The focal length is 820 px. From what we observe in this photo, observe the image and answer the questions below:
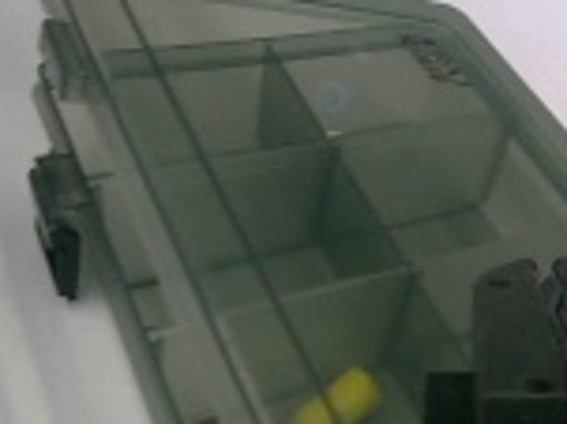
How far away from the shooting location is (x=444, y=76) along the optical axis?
0.26 meters

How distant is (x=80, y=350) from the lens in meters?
0.23

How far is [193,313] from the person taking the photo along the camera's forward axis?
7.11 inches

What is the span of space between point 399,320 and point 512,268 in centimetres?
10.3

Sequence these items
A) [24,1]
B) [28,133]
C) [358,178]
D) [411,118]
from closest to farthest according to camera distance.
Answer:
[358,178] → [411,118] → [28,133] → [24,1]

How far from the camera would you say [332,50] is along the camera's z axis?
26.3cm

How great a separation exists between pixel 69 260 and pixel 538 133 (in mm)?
137

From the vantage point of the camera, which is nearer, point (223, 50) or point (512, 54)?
point (223, 50)

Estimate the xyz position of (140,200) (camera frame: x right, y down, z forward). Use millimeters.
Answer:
(-31, -2, 200)

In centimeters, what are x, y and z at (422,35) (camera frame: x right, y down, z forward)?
(4.7, -6.0, 27.8)

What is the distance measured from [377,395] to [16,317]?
0.317ft

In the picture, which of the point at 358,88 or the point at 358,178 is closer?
the point at 358,178

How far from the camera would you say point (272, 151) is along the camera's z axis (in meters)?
0.23

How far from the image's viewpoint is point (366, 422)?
0.21m

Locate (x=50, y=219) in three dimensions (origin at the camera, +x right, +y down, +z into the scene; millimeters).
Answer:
(-55, 2, 219)

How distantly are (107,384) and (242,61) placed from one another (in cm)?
10.1

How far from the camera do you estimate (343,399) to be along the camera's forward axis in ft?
0.68

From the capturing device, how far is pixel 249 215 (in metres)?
0.23

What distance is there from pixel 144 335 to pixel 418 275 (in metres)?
0.07

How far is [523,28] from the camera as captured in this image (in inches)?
14.50

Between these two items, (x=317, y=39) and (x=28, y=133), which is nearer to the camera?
(x=317, y=39)

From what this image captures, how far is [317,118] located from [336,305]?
0.215 feet

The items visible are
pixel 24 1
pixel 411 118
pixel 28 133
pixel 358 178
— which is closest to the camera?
pixel 358 178
